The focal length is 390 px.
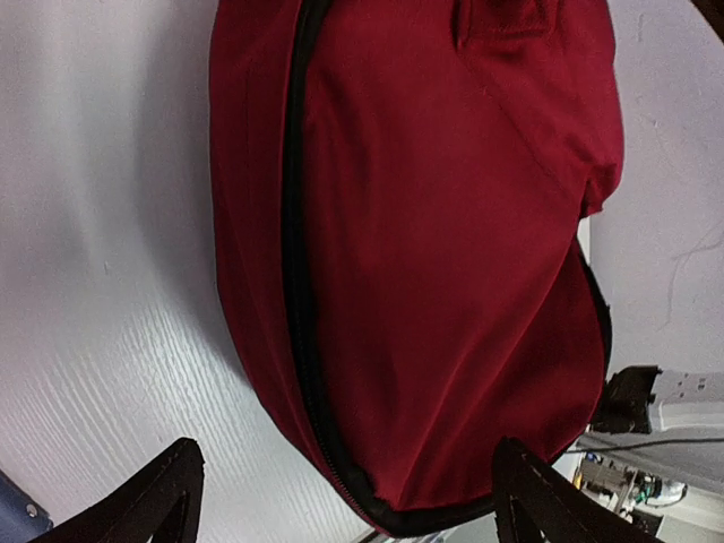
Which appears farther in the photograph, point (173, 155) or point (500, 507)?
point (173, 155)

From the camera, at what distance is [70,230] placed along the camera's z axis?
0.440 ft

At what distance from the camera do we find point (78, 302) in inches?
5.49

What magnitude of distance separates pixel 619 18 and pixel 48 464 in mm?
748

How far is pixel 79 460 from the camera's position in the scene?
0.459 ft

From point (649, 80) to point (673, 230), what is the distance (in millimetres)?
223

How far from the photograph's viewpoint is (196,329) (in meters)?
0.177

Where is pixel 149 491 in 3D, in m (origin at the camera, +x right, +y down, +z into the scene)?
(-0.042, 0.047, 0.063)

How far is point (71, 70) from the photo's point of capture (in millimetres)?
122

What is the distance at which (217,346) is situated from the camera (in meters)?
0.185

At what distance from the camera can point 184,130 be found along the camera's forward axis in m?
0.161

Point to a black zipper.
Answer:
(296, 284)

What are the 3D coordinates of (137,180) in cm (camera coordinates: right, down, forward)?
(-9.5, -3.7, 15.0)

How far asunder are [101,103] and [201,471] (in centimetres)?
15.1

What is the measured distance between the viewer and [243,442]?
0.200 meters

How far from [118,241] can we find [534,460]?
0.568ft

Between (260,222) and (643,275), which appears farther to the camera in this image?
(643,275)

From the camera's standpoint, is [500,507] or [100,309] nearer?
[500,507]
